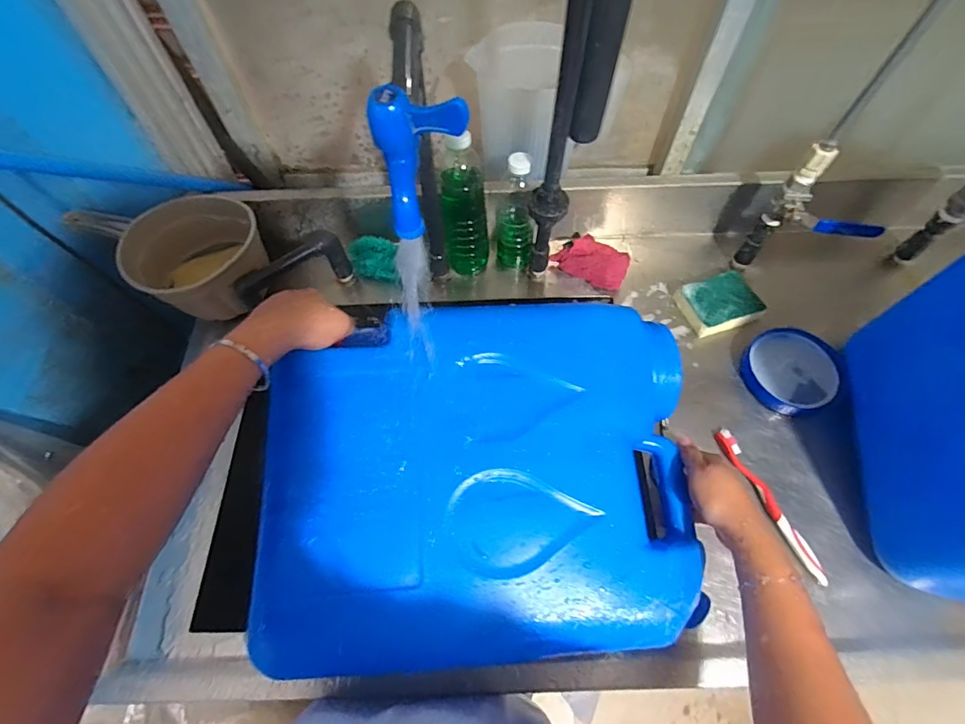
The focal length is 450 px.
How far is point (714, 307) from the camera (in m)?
0.643
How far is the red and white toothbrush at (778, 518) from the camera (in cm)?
53.6
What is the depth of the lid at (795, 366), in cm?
61.0
